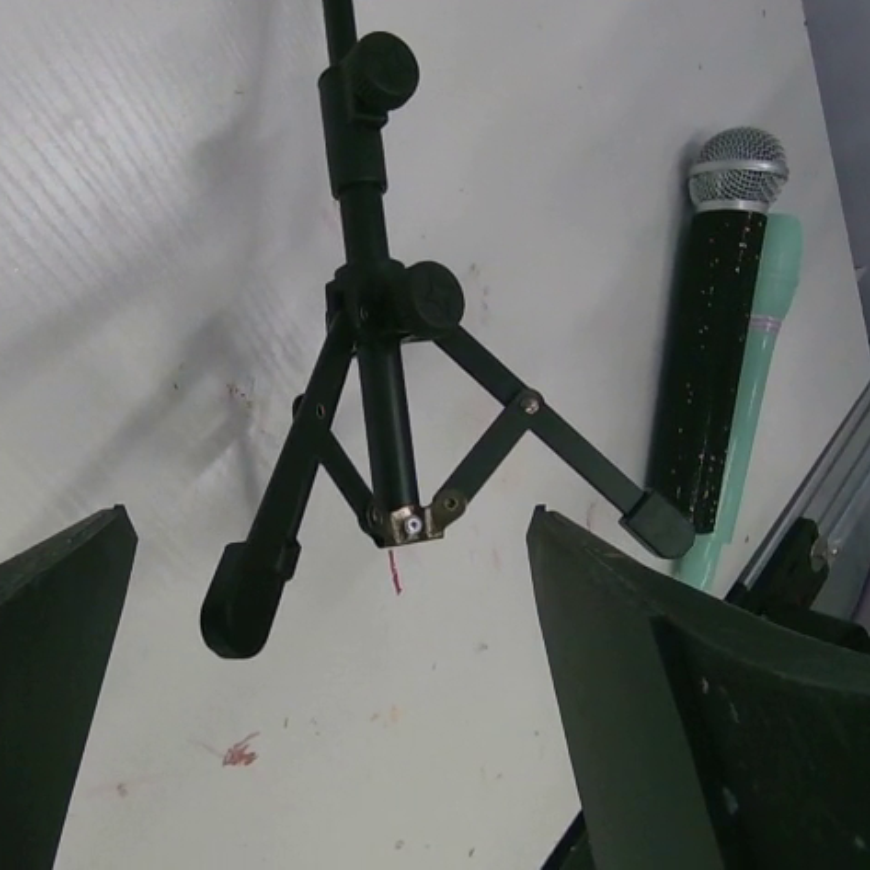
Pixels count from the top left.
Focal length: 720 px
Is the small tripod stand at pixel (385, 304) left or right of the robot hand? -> right
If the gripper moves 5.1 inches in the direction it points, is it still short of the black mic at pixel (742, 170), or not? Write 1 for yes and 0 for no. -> 1
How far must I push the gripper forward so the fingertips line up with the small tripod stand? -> 3.2 inches
